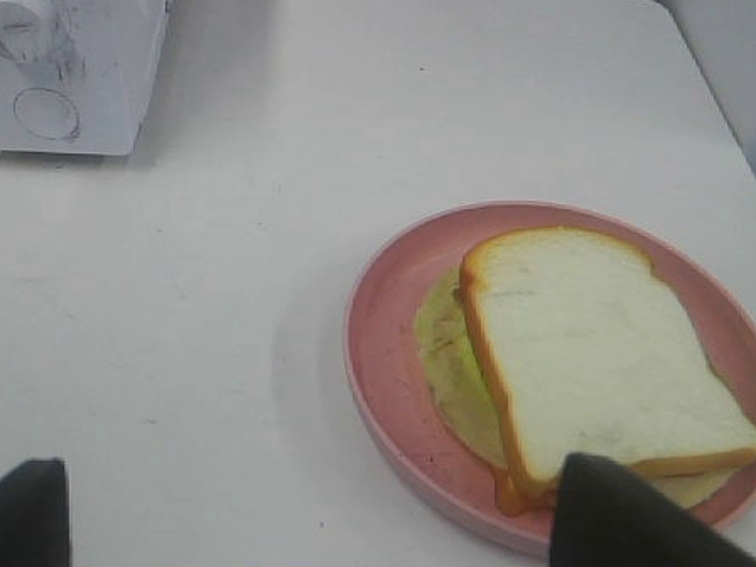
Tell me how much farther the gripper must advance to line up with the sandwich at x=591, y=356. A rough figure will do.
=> 243 mm.
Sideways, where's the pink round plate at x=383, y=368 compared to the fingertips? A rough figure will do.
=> Right 42 mm.
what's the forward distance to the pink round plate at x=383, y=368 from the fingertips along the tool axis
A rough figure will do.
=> 282 mm.
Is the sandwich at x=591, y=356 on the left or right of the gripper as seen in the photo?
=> Right.
